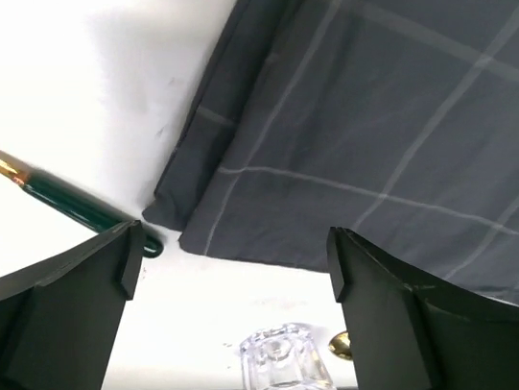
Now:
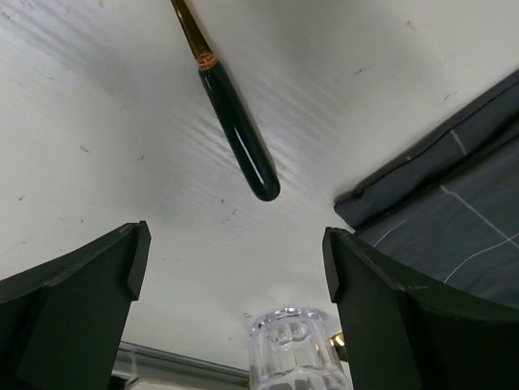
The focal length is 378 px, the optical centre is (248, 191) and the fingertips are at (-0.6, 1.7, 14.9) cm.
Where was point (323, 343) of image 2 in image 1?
[304, 358]
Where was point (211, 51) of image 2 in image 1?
[20, 171]
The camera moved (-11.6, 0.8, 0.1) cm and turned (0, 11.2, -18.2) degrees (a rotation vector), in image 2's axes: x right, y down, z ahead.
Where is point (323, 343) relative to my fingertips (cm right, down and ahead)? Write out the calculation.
Same point in image 1: (304, 358)
Lens distortion: small
Without the rotation = (304, 358) rotated by (0, -11.2, 18.2) degrees = (176, 356)
Disparity in x = 176 − 323 = -147 px
Pixels from centre = 176 − 248 = -72 px
Depth = (focal length × move right − pixels from centre × move ahead) / disparity = (378 × (-11.6) − (-72) × 0.1) / (-147) = (-4384.8 − (-7.2)) / (-147) = -4377.6 / (-147) = 29.8 cm
Right of the camera = (x − centre x) × depth / focal length = (323 − 248) × 29.8 / 378 = 5.9 cm
Down from the camera = (y − centre y) × depth / focal length = (343 − 191) × 29.8 / 378 = 12.0 cm
Offset = (right, down, depth) − fingertips = (5.9, 12.0, 29.8) − (-0.6, 1.7, 14.9) = (6.5, 10.3, 14.9) cm
Is that point where the fingertips would close? no
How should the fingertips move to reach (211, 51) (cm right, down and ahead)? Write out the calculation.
Same point in image 1: (20, 171)
Lens distortion: small
Without the rotation = (20, 171) rotated by (0, -11.2, 18.2) degrees = (-73, 74)
Disparity in x = -73 − 211 = -284 px
Pixels from centre = -73 − 248 = -321 px
Depth = (focal length × move right − pixels from centre × move ahead) / disparity = (378 × (-11.6) − (-321) × 0.1) / (-284) = (-4384.8 − (-32.1)) / (-284) = -4352.7 / (-284) = 15.3 cm
Right of the camera = (x − centre x) × depth / focal length = (211 − 248) × 15.3 / 378 = -1.5 cm
Down from the camera = (y − centre y) × depth / focal length = (51 − 191) × 15.3 / 378 = -5.7 cm
Offset = (right, down, depth) − fingertips = (-1.5, -5.7, 15.3) − (-0.6, 1.7, 14.9) = (-0.9, -7.4, 0.4) cm
Is that point where the fingertips would close? no
